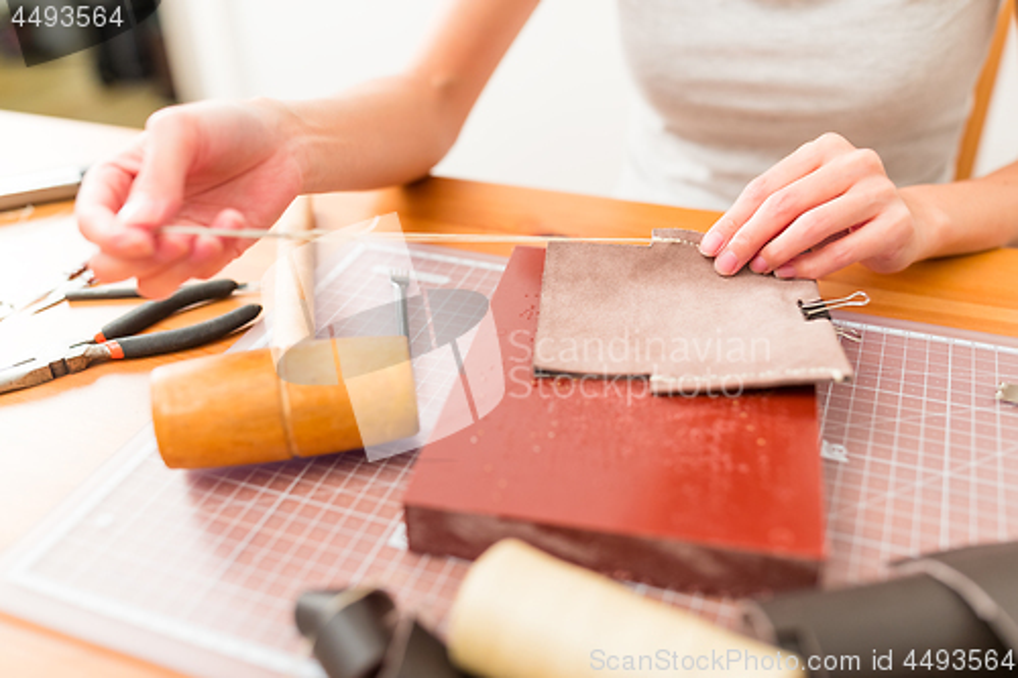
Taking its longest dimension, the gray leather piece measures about 12.7 centimeters.
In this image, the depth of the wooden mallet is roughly 36.7 centimeters.
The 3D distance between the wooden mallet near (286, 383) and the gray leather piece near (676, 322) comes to 16.3 centimeters.
